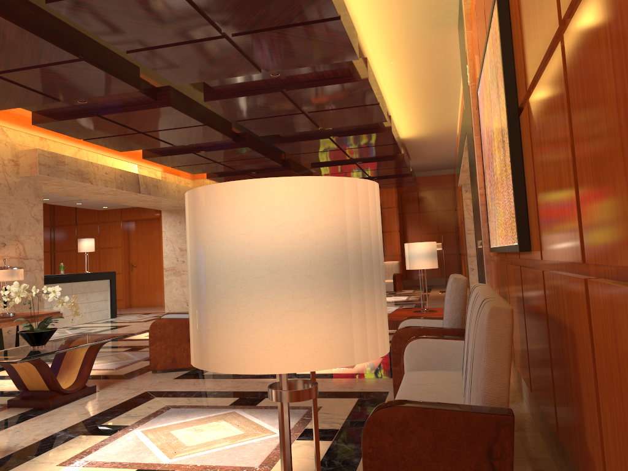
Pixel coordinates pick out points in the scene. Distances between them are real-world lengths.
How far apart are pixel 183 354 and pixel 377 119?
462 cm

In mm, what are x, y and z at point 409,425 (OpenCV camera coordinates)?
(355, 786, 2012)

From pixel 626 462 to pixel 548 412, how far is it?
128 cm

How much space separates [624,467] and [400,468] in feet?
2.57

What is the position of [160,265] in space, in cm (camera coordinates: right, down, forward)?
(-467, 159, 1658)

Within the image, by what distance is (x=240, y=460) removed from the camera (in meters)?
3.19

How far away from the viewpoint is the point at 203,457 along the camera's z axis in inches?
129

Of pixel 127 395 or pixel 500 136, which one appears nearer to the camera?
pixel 500 136

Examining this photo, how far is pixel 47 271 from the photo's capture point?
55.2 feet

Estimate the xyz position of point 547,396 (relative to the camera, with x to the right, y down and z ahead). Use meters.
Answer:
(1.14, 0.89, 2.65)

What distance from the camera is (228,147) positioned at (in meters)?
10.1

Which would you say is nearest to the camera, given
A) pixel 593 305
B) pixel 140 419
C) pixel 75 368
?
pixel 593 305

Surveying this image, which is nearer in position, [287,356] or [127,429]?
[287,356]

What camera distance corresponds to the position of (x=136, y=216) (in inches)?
649

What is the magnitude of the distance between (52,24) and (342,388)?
14.0 ft

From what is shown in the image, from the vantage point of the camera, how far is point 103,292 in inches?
516

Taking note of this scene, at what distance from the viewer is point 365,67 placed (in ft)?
21.7

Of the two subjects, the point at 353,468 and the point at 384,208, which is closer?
the point at 353,468

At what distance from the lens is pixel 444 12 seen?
6893 mm

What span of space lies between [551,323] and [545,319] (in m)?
0.14

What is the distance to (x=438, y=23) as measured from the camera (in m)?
7.21

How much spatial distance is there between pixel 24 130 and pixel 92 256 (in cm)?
863

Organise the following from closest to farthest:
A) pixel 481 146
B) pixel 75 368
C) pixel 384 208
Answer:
pixel 481 146 → pixel 75 368 → pixel 384 208
